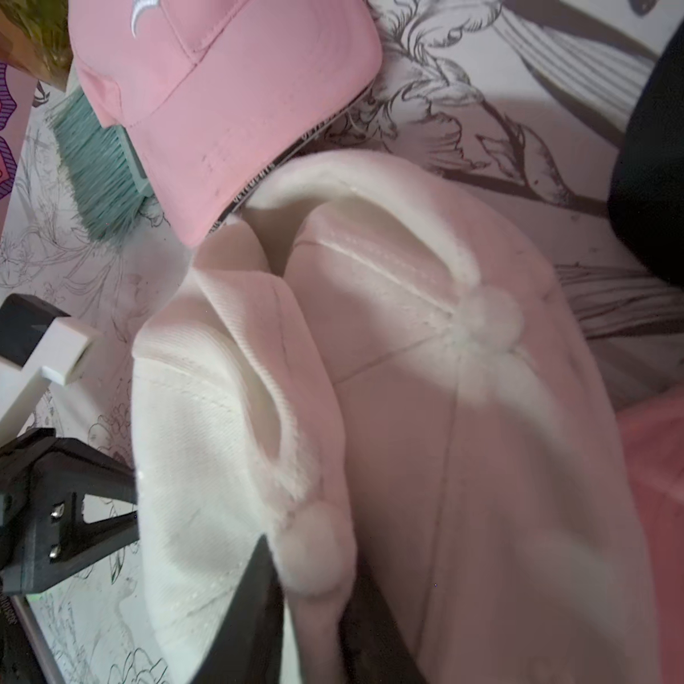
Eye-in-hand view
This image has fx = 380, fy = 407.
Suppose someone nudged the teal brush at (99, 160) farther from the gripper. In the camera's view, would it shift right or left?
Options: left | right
left
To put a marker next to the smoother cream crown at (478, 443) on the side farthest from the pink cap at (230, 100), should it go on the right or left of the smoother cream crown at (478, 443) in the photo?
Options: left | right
right
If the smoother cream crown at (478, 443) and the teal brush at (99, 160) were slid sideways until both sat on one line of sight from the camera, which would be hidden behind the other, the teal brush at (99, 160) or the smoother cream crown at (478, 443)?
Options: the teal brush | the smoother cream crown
the teal brush
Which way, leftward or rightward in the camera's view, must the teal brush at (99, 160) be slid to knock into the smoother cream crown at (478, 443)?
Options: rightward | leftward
rightward
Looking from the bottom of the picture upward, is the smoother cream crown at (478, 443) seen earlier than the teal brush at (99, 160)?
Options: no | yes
yes
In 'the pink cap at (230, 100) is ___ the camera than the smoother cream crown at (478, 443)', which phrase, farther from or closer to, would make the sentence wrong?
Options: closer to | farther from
closer to
